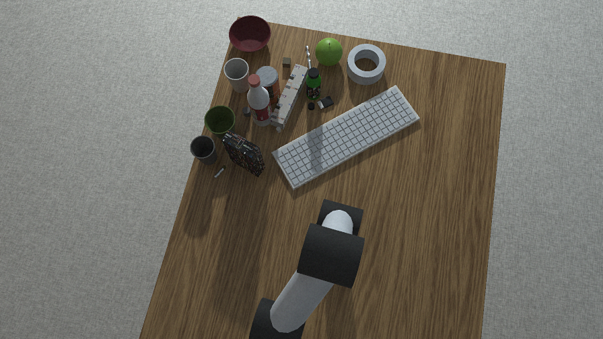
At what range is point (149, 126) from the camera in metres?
2.287

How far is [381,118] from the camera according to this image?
53.23 inches

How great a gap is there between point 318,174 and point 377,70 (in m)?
0.363

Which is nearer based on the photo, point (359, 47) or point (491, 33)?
point (359, 47)

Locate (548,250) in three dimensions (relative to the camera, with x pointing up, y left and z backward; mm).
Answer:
(-366, -1116, -2061)

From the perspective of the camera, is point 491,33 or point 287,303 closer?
point 287,303

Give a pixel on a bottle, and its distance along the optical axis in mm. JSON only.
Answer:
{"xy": [259, 101], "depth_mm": 1227}

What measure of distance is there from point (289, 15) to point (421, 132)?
4.589 ft

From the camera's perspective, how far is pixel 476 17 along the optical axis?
8.041 ft

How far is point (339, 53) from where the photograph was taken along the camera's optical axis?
54.07 inches

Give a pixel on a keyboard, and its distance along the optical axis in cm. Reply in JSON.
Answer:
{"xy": [344, 137], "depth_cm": 133.5}

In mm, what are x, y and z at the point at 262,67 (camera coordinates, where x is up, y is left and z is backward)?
(289, 109, -1292)

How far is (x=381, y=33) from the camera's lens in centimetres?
242.9

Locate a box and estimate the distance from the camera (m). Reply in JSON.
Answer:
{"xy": [289, 96], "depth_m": 1.356}

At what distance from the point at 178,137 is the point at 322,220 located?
141.1 centimetres

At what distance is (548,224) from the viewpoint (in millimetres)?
2098

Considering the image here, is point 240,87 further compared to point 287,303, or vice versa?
point 240,87

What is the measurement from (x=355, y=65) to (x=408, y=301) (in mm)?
693

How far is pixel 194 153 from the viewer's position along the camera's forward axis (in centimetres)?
127.3

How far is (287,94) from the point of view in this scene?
4.456ft

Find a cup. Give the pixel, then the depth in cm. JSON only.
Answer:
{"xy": [204, 149], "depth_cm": 133.3}
